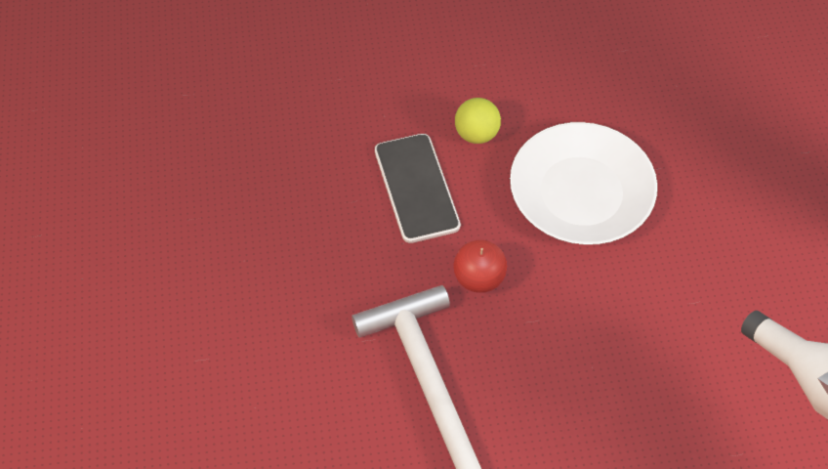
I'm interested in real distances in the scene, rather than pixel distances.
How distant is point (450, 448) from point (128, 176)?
21.05 inches

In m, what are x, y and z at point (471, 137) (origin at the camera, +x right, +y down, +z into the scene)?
(0.070, -0.119, 1.582)

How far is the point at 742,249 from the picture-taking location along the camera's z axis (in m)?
1.535

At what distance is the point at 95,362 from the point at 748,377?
0.735 meters

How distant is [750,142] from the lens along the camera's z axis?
5.306 feet

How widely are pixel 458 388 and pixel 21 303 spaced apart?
51.5 cm

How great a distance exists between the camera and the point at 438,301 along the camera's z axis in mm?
1470

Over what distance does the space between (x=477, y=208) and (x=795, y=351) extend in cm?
43.0

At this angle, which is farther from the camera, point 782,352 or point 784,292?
point 784,292

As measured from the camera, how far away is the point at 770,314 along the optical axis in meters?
1.490

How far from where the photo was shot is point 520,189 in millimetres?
1557

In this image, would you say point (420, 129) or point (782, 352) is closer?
point (782, 352)

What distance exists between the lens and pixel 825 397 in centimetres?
125.5

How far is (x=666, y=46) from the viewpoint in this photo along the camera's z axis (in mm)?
1698

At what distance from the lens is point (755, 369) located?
4.765 ft

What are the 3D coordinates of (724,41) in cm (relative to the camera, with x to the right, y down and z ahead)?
(41.1, -25.5, 170.3)

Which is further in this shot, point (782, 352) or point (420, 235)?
point (420, 235)
